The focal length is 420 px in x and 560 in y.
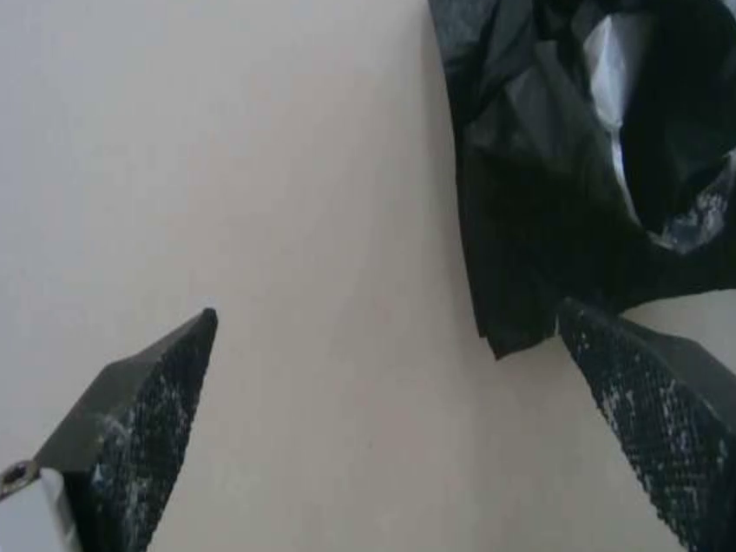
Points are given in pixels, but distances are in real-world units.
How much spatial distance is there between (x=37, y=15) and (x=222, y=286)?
26.6 cm

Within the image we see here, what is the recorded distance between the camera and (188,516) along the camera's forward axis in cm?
50.1

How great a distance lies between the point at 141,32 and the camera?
41.0cm

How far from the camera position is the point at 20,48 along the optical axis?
0.407 metres

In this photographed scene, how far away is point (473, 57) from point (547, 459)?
0.361 m

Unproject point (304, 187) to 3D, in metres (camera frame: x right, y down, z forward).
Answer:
(-0.067, -0.068, 0.440)

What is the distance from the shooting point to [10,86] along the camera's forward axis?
41.3cm

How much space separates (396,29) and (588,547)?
51.5 cm

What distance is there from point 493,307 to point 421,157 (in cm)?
13.4

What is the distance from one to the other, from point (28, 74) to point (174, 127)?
149mm

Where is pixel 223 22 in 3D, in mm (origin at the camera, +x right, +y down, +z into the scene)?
(-142, -186, 411)

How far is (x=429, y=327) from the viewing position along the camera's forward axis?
1.566ft

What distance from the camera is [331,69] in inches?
16.63

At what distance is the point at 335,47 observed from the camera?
419mm

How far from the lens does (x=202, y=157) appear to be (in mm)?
431

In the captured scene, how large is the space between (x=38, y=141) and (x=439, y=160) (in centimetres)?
41.2

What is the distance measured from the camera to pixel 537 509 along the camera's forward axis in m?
0.528

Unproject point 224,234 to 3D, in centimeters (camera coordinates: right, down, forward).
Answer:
(-15.2, -3.2, 44.5)
